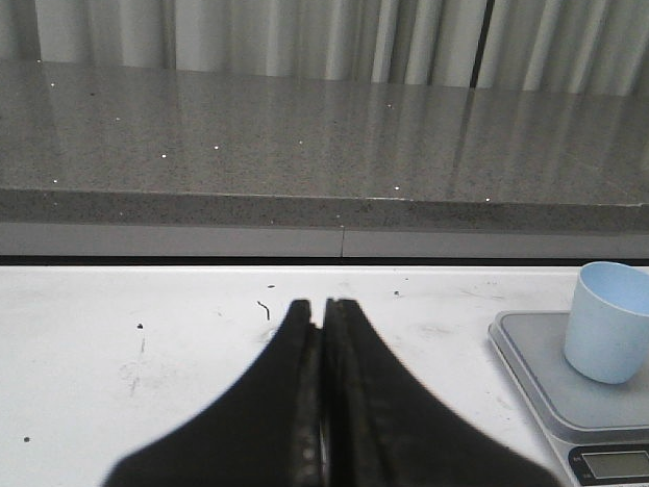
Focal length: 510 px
How far off is the point at (438, 465) from whoever took this picture? 61 mm
Is the point at (560, 439) further back in the scene than the point at (245, 225)? Return a boolean. false
Let me know whether the point at (111, 236) is farther from the camera than 300 mm. Return a boolean. true
Estimate the real-world distance between the point at (211, 451) and the point at (438, 465). 27 mm
Report the depth value at the point at (72, 356). 474 mm
Could you figure out which of the point at (539, 343) and the point at (211, 451) is farther away? the point at (539, 343)
